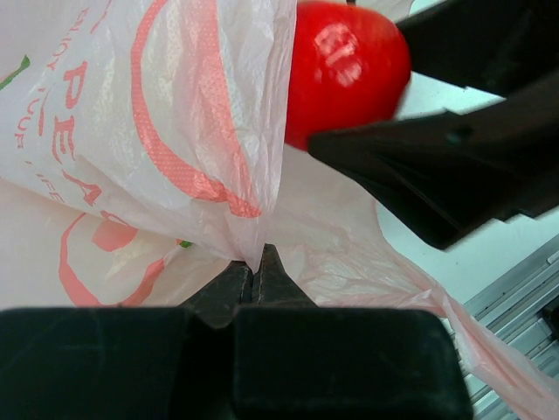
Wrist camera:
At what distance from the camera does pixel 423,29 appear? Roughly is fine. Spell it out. seventeen centimetres
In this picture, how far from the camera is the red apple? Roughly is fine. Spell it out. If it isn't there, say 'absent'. fifteen centimetres
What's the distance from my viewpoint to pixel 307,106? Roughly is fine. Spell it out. fifteen centimetres
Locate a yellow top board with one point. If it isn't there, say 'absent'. absent
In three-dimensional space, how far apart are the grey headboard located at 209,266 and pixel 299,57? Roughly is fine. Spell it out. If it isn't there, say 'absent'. absent
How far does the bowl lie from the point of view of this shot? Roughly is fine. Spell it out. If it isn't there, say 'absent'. absent
